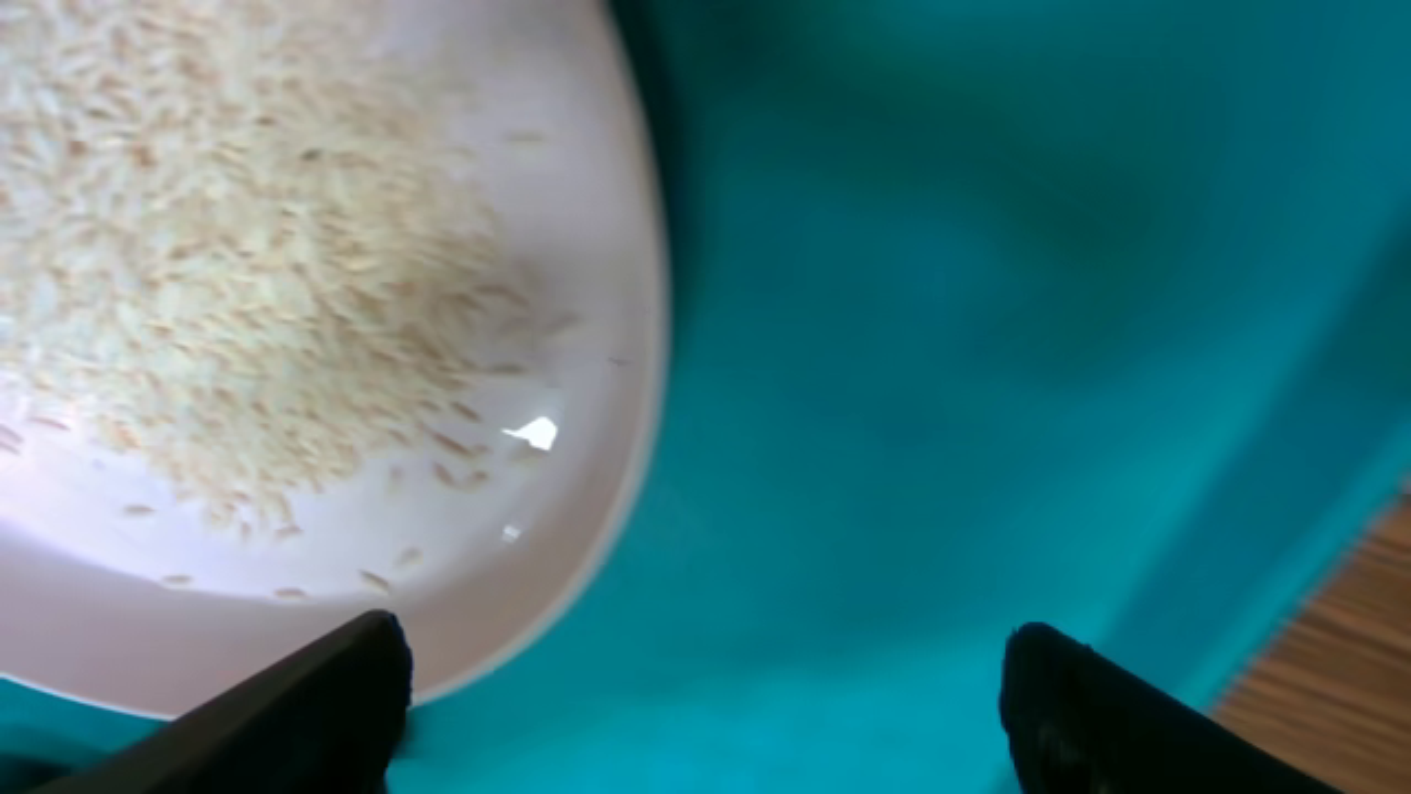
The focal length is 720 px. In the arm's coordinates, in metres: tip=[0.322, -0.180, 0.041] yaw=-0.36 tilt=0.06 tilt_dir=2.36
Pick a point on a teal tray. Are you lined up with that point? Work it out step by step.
Teal tray: pixel (1041, 400)
Going straight down, the gripper lands at: (715, 473)
Offset right in the picture ≈ 0.057 m
Offset up in the picture ≈ 0.018 m
Picture right, in the arm's axes = (cos(yaw), sin(yaw)) = (cos(-0.36), sin(-0.36)) = (0.936, -0.352)
Picture up, in the arm's axes = (-sin(yaw), cos(yaw)) = (0.352, 0.936)
Move = offset right × picture right + offset up × picture up = 0.057 × (0.936, -0.352) + 0.018 × (0.352, 0.936) = (0.060, -0.003) m
New position = tip + move = (0.322, -0.180) + (0.060, -0.003) = (0.382, -0.183) m
Distance to move = √(0.060² + (-0.003)²) = 0.060 m
Lined up (within 0.02 m)? 0.060 ≥ 0.02, so no
